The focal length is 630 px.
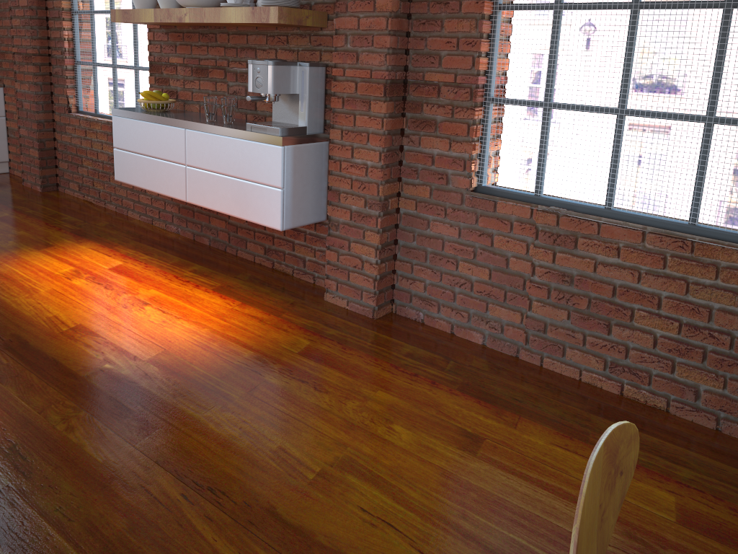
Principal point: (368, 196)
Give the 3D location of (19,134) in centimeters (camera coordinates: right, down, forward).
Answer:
(-307, -55, 557)

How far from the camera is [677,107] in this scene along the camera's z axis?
19.9ft

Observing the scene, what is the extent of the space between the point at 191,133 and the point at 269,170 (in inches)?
26.5

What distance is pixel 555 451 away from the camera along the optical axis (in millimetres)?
2143

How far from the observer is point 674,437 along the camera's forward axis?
2.25m

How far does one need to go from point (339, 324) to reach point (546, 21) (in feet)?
15.3

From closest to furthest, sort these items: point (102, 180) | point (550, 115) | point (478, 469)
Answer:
point (478, 469) → point (550, 115) → point (102, 180)

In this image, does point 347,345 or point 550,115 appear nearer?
point 550,115

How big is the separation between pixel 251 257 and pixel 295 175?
94 cm

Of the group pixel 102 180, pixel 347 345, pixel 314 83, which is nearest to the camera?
pixel 347 345

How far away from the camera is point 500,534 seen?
175 cm

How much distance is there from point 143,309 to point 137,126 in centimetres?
130

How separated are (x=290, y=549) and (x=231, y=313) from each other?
5.19ft

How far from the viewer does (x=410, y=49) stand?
2.95m

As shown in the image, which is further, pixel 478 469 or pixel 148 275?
pixel 148 275

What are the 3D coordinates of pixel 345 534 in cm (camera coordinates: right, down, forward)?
(-6, 92, 173)

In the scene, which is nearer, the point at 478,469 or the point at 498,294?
the point at 478,469

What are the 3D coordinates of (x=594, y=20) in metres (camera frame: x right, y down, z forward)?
(2.24, -1.75, 6.31)

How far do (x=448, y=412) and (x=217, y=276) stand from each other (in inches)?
69.5

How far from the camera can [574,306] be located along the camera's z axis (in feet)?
8.52

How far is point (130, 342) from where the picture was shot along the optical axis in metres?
2.78

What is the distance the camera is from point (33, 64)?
5.22m

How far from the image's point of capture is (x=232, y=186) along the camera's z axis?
3.40 meters
